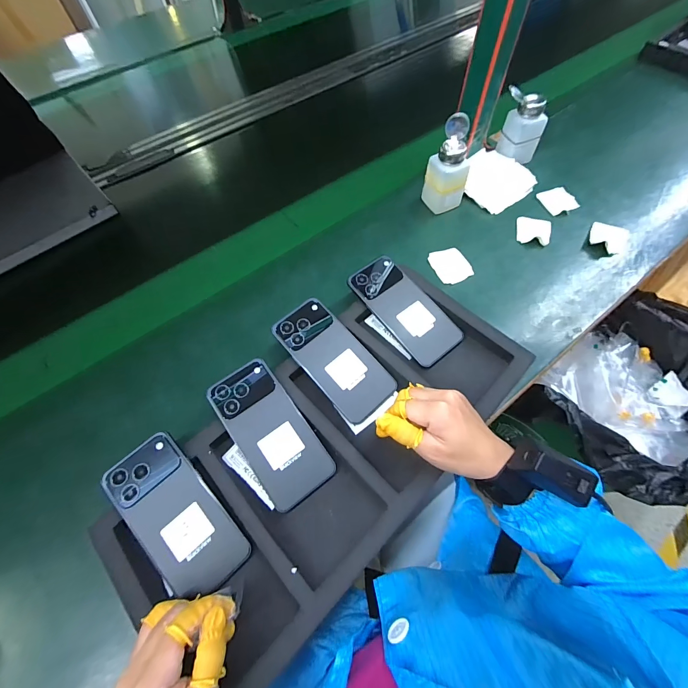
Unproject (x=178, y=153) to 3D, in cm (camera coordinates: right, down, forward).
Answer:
(-35.4, -40.6, 69.7)

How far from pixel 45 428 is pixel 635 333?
1001mm

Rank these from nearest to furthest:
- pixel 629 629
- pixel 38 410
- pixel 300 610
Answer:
pixel 629 629 → pixel 300 610 → pixel 38 410

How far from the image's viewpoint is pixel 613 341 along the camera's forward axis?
611 mm

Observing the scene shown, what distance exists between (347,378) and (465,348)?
0.518ft

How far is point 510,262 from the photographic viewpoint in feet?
1.686

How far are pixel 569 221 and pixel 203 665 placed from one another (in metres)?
0.709

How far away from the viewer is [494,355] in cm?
41.2

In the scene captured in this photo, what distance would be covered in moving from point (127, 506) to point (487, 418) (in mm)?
402

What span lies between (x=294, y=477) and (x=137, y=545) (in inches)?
6.42

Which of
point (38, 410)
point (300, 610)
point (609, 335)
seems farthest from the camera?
point (609, 335)

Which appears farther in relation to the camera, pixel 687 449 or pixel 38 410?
pixel 687 449

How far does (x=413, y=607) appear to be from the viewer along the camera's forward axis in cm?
27.9

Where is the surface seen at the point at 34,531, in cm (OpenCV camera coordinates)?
(-34.4, 20.9, 36.3)

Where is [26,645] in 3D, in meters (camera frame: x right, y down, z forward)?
(-0.312, 0.295, 0.321)

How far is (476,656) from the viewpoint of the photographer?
0.217 meters

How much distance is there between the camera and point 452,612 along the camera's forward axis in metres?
0.258

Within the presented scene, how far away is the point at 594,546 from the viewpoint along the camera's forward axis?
0.287m

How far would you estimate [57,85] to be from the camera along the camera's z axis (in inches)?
66.01

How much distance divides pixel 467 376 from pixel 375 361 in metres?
0.116

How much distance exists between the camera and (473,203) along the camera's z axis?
22.27 inches

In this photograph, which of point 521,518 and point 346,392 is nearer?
point 521,518

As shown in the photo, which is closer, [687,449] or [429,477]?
[429,477]
